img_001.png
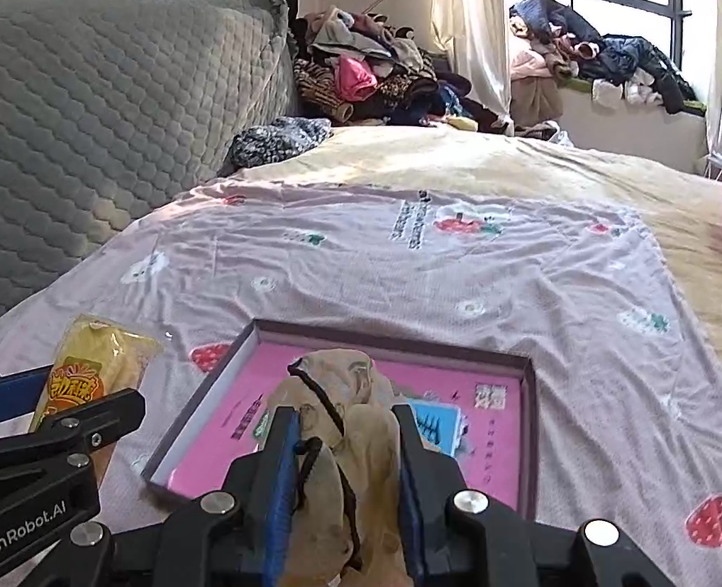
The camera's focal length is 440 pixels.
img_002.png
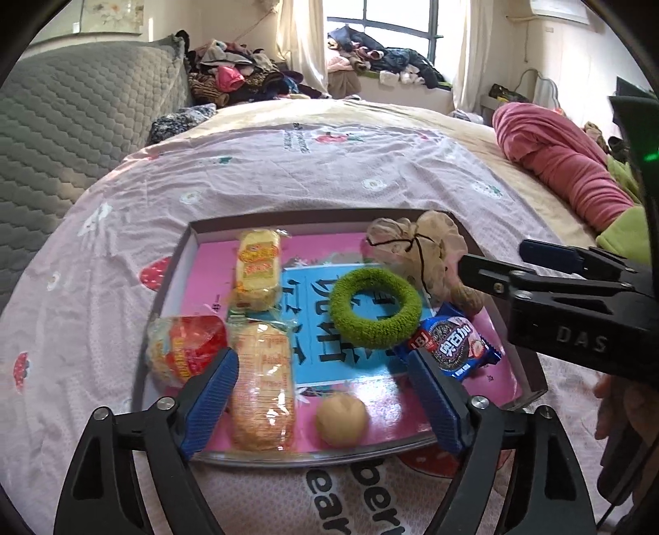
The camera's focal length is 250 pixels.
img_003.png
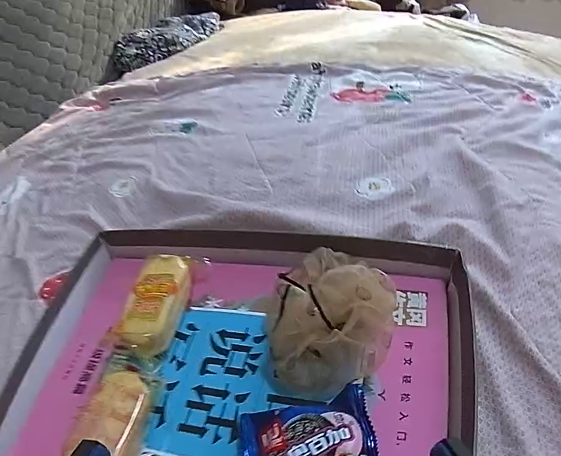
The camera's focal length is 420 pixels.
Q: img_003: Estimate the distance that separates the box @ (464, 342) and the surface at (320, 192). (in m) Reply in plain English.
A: Somewhere around 0.20 m.
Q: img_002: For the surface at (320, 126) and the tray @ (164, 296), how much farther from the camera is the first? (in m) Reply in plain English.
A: Around 0.39 m, I think.
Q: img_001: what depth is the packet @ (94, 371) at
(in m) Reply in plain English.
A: About 0.16 m from the camera.
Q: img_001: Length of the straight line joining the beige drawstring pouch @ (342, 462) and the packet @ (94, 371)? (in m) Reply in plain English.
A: Best guess: 0.13 m.
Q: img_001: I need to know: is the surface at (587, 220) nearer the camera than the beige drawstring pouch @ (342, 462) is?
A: no
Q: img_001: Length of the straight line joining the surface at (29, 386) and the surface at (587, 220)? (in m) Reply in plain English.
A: Somewhere around 0.86 m.
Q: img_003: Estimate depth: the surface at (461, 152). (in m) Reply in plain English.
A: Around 0.41 m.
